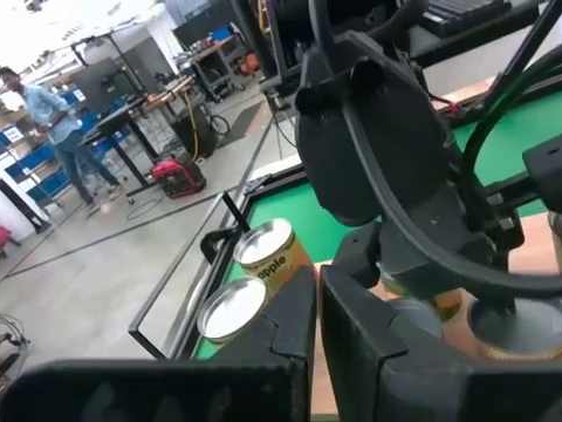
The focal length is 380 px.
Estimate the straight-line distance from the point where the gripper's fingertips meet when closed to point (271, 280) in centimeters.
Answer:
27.1

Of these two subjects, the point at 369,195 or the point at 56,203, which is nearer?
the point at 369,195

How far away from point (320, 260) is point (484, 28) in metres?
0.783

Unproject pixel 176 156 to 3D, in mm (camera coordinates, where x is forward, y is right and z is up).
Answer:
(3887, -1072, 558)

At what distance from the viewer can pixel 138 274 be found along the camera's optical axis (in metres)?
3.034

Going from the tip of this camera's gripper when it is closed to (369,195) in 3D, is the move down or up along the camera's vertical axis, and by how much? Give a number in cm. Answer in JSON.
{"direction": "up", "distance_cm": 2.7}

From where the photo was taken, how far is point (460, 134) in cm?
66.1

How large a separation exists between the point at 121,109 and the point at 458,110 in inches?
163.54

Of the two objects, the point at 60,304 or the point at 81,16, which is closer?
the point at 60,304

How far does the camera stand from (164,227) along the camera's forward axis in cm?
358.4

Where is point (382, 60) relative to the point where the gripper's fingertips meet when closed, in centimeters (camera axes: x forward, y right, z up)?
(4.1, 3.0, 8.0)

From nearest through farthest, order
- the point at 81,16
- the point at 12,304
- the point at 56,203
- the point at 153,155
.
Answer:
the point at 12,304 < the point at 153,155 < the point at 81,16 < the point at 56,203

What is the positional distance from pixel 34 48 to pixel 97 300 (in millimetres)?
4054

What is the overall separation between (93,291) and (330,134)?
3523mm

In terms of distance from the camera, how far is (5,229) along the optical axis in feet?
18.222

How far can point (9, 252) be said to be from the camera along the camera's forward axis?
554.1cm

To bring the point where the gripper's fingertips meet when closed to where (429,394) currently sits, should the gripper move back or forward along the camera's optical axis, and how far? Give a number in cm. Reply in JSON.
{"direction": "back", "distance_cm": 6.7}

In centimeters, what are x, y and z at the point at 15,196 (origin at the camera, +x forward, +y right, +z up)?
(547.9, -386.0, 21.4)

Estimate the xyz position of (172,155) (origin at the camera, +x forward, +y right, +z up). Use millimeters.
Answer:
(4007, -1142, 587)

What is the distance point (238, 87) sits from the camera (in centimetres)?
601.6

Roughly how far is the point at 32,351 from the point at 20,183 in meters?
3.581

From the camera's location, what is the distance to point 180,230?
3.350m

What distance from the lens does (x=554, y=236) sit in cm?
23.8

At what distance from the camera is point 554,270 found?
1.044ft

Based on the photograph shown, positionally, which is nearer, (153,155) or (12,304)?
(12,304)

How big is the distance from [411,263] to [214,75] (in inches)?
237.26

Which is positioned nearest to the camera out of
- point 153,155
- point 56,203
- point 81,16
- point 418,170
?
point 418,170
